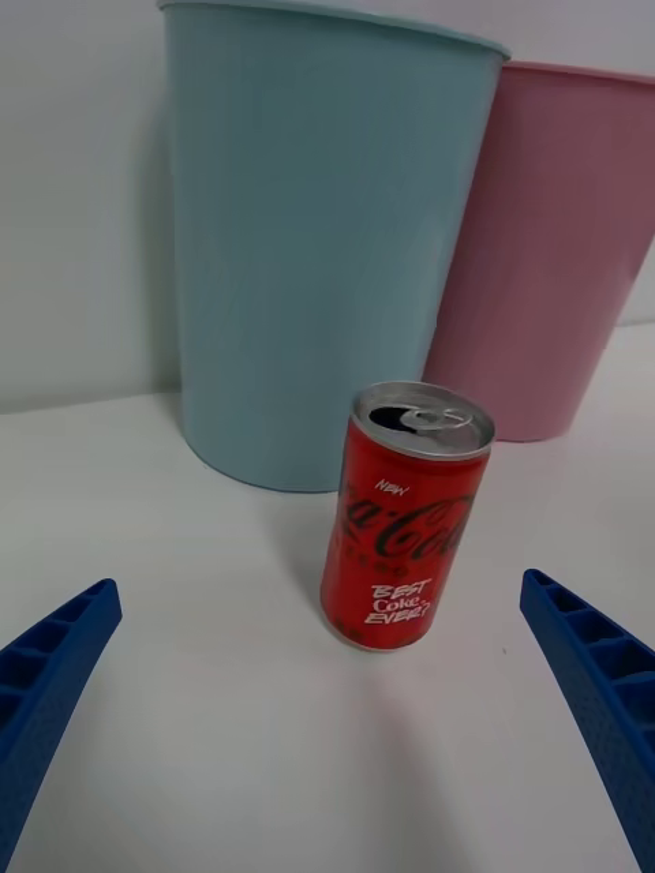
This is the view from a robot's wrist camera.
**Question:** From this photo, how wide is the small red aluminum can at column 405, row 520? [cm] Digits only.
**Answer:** 4.7

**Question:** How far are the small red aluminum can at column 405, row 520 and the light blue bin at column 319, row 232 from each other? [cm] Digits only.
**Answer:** 13.3

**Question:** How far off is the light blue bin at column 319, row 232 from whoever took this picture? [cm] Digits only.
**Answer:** 23.6

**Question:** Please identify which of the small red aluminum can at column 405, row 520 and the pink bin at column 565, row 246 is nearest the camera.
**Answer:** small red aluminum can

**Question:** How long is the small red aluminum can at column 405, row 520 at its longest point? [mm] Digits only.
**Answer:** 111

